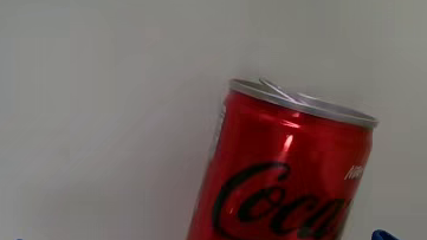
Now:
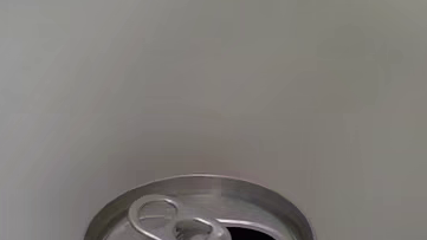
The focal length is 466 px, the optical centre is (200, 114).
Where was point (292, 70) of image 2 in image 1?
[369, 37]
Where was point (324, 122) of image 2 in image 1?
[389, 84]
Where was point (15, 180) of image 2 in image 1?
[150, 92]
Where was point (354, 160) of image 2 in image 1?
[409, 119]
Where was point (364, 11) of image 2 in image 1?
out of view
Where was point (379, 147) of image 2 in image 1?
out of view
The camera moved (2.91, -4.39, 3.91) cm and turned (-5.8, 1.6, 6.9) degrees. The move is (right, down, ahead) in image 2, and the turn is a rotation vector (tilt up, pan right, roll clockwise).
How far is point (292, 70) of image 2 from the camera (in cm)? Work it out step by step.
Match in image 1: (369, 37)
Lens distortion: small
Corrected for the turn = (369, 37) rotated by (5.8, -1.6, -6.9) degrees = (345, -31)
Shift in y = -31 - 70 = -101 px
Pixels from centre = -31 - 114 = -145 px
Depth = (focal length * move down - pixels from centre * move ahead) / shift = (466 * (-4.39) - (-145) * 3.91) / (-101) = (-2045.74 - (-566.95)) / (-101) = -1478.79 / (-101) = 14.6 cm
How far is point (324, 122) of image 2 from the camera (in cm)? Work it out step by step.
Match in image 1: (389, 84)
Lens distortion: small
Corrected for the turn = (389, 84) rotated by (5.8, -1.6, -6.9) degrees = (369, 15)
Shift in y = 15 - 122 = -107 px
Pixels from centre = 15 - 114 = -99 px
Depth = (focal length * move down - pixels from centre * move ahead) / shift = (466 * (-4.39) - (-99) * 3.91) / (-107) = (-2045.74 - (-387.09)) / (-107) = -1658.65 / (-107) = 15.5 cm
